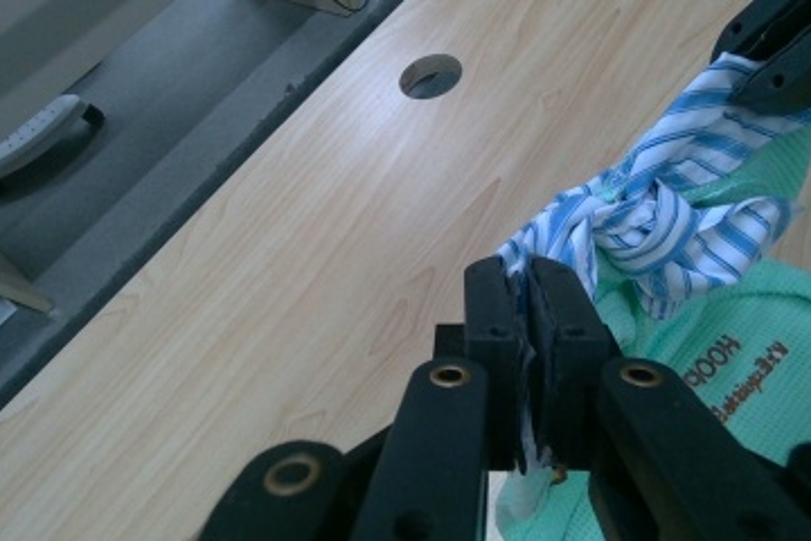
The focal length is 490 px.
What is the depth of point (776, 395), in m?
0.208
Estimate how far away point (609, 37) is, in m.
0.350
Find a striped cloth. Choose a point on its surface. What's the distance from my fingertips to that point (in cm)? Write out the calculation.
Where the fingertips would meet: pixel (506, 303), depth ≈ 11.4 cm
Striped cloth: pixel (683, 249), depth ≈ 11.6 cm
Ahead = object depth - fingertip depth = 11.6 - 11.4 = 0.2 cm
Right of the fingertips ≈ 4.3 cm
Down from the fingertips ≈ -1.3 cm
Straight-line distance = sqrt(ahead^2 + right^2 + down^2) = sqrt(0.2^2 + 4.3^2 + (-1.3)^2) = 4.5 cm
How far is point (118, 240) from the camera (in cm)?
116.9
